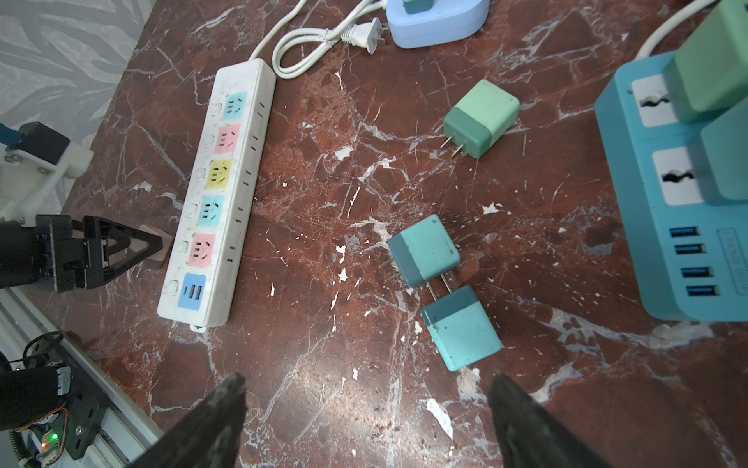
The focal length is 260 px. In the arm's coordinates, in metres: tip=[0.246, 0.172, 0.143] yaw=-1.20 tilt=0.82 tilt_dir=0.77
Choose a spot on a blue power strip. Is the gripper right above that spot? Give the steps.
Blue power strip: pixel (671, 211)
Going straight down, the gripper lands at: (424, 345)
Error right in the picture ~ 0.154 m
Error up in the picture ~ 0.078 m
Picture right, in the arm's axes = (cos(yaw), sin(yaw)) = (cos(-1.20), sin(-1.20)) = (0.362, -0.932)
Picture up, in the arm's axes = (-sin(yaw), cos(yaw)) = (0.932, 0.362)
Move = error right * picture right + error up * picture up = 0.154 * (0.362, -0.932) + 0.078 * (0.932, 0.362) = (0.128, -0.115) m
New position = tip + move = (0.246, 0.172) + (0.128, -0.115) = (0.374, 0.057) m
Length of the move = sqrt(0.128**2 + (-0.115)**2) = 0.172 m
Lined up (within 0.02 m)? 0.172 >= 0.02, so no
